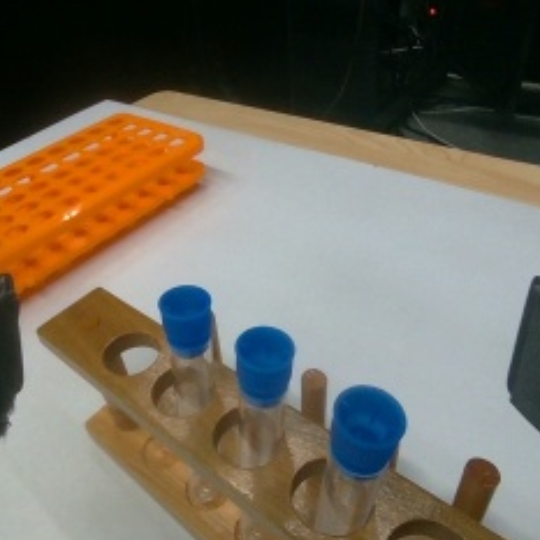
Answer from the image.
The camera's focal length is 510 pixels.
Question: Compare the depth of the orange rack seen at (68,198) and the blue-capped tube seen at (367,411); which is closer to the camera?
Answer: The blue-capped tube.

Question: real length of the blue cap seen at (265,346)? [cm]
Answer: 2 cm.

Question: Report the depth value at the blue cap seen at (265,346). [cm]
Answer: 14 cm.

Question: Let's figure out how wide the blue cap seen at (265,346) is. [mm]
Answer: 14 mm.

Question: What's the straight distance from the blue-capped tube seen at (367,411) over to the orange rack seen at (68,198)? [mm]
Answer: 313 mm.

